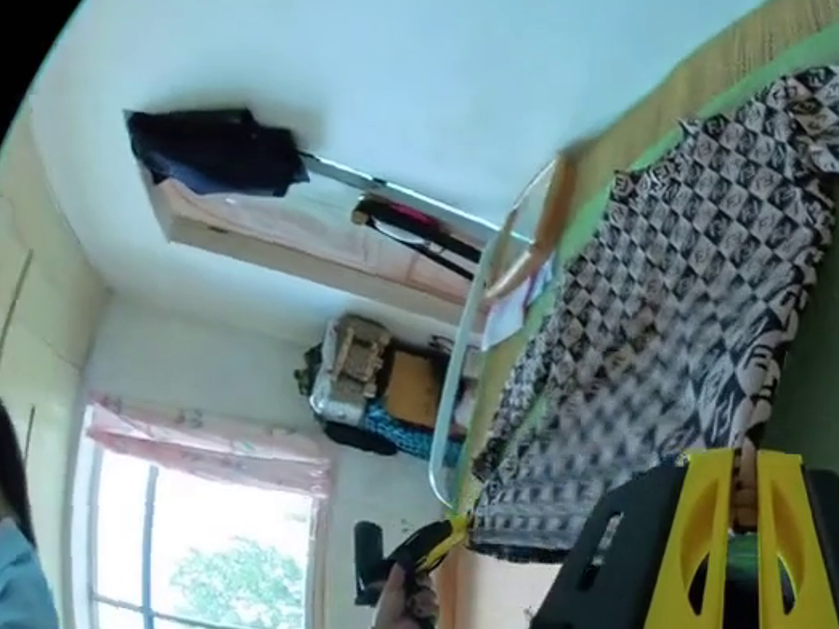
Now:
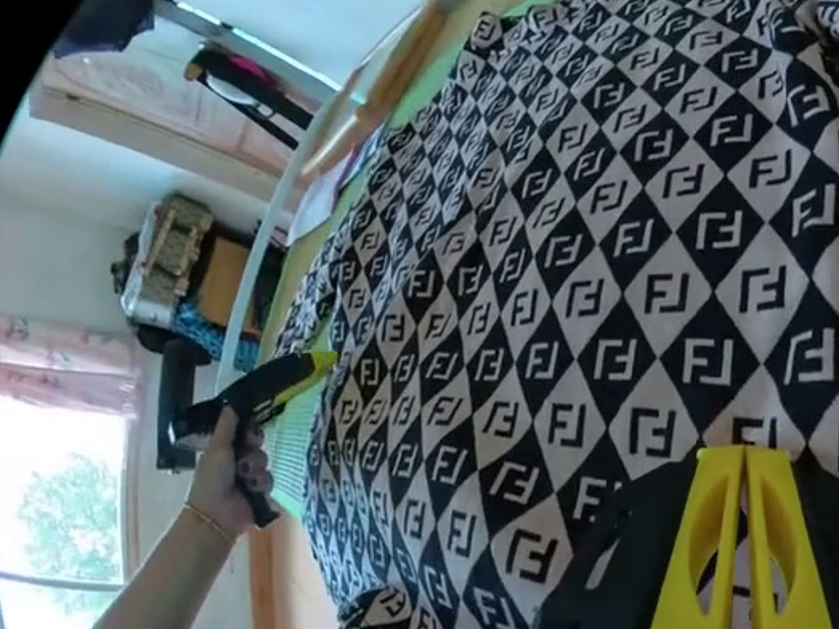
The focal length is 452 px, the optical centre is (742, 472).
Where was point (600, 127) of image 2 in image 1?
[716, 251]
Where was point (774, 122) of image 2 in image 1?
[800, 236]
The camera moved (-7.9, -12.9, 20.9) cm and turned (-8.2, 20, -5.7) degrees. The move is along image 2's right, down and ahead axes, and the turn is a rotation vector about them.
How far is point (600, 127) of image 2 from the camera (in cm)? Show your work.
Same point in image 1: (716, 251)
Lens distortion: too large to triangulate
Depth by eye ≈ 26.1 cm
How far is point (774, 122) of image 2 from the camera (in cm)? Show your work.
Same point in image 1: (800, 236)
Lens distortion: too large to triangulate
Depth by eye ≈ 21.0 cm
